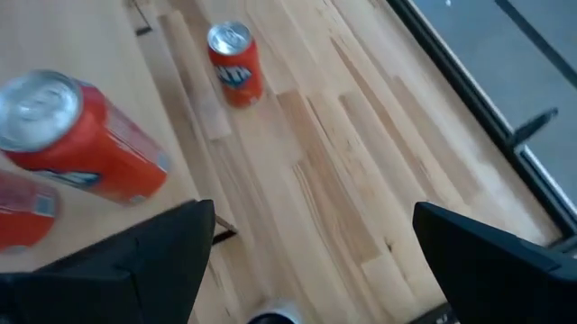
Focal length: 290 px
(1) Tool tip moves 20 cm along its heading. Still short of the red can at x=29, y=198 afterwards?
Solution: Nope
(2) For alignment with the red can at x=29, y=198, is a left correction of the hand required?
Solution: Yep
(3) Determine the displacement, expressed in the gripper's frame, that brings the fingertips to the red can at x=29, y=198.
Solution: 23.2 cm to the left, 5.7 cm down, 11.9 cm forward
